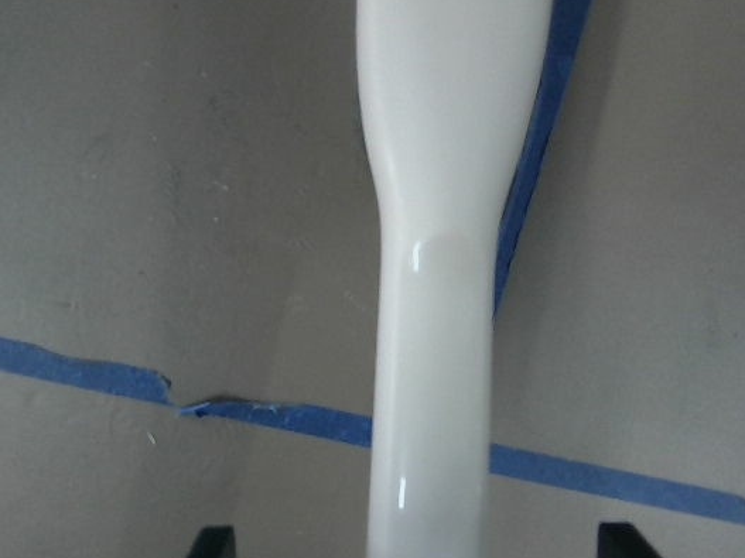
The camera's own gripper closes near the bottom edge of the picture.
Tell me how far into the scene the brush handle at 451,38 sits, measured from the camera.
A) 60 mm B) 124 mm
B) 124 mm
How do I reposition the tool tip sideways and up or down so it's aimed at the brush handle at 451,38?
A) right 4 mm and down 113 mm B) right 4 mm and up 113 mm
B) right 4 mm and up 113 mm
